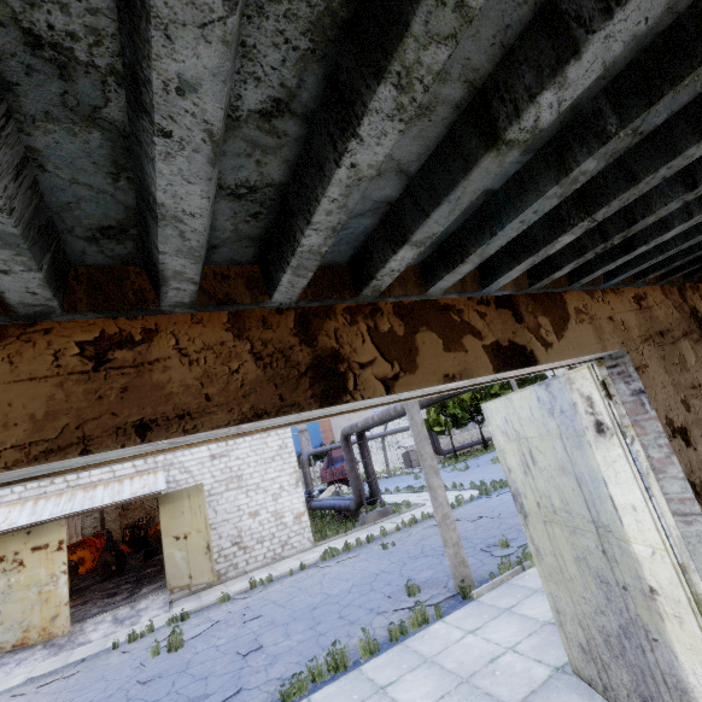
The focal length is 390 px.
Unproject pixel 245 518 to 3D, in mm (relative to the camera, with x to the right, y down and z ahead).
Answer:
(-4991, 7933, 18842)

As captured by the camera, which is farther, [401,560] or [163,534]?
[163,534]

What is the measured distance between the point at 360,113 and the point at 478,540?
1439 cm

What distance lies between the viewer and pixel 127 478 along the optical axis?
1736cm

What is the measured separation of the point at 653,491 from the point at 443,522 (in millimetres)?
6914

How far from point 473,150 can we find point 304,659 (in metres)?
10.1

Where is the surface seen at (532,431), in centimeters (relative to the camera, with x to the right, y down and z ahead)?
(239, 105, 502)

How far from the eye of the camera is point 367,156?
1219 millimetres

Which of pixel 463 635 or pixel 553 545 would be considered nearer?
pixel 553 545

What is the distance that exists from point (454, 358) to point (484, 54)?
1751 millimetres

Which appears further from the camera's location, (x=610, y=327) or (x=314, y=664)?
(x=314, y=664)

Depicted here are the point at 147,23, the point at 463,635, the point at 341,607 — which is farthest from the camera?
the point at 341,607

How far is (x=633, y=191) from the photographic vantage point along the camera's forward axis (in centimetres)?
188

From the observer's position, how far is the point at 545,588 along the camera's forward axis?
5.63 m

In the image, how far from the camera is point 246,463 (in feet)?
64.5

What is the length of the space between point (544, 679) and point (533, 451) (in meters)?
3.47

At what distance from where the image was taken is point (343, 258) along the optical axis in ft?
7.12

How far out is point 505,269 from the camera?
2563 millimetres

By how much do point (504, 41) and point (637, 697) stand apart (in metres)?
6.19

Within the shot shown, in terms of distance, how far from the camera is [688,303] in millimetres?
4267

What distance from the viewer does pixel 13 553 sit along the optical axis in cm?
1509

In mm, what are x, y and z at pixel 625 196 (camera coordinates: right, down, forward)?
(1411, -798, 1909)

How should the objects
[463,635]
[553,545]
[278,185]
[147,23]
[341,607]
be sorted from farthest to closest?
[341,607] → [463,635] → [553,545] → [278,185] → [147,23]
